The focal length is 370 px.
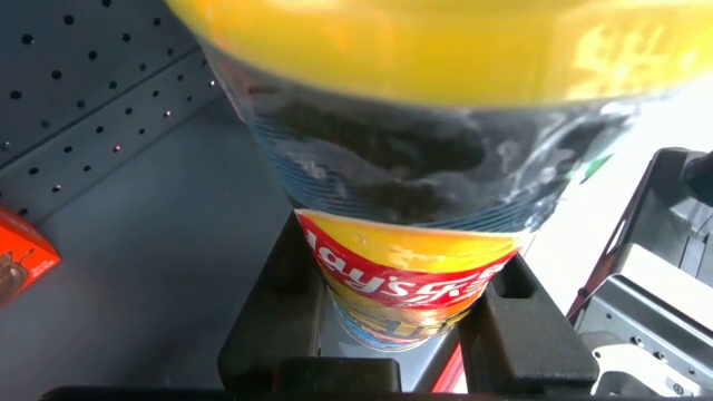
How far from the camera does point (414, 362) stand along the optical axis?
241mm

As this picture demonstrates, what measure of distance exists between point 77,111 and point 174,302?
5.76 inches

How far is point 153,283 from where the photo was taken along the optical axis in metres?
0.26

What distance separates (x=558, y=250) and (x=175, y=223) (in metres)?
0.42

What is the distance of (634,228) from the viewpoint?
18.30 inches

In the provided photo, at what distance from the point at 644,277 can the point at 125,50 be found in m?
0.56

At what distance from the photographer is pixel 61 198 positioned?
275mm

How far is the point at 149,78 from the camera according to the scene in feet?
0.92

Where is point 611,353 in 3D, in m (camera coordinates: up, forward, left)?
(-0.159, 0.382, -0.267)

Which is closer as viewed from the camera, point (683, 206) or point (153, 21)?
point (153, 21)

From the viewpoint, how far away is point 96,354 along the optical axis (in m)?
0.23

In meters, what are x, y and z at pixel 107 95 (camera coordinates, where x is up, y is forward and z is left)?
(0.076, 0.259, 0.177)

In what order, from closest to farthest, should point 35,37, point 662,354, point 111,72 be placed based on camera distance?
point 35,37, point 111,72, point 662,354

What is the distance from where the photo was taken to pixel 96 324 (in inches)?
9.40

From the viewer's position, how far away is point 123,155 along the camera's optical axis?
0.30 meters

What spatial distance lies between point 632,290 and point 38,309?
0.56 metres

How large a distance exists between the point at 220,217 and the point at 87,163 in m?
0.11

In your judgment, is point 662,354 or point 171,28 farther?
point 662,354

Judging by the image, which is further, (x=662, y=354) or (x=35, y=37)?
(x=662, y=354)

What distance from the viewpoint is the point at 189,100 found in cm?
32.3

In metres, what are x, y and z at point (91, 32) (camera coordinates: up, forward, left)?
(0.107, 0.230, 0.167)

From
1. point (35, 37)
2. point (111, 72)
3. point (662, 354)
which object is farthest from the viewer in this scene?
point (662, 354)

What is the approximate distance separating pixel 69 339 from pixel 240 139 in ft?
0.62
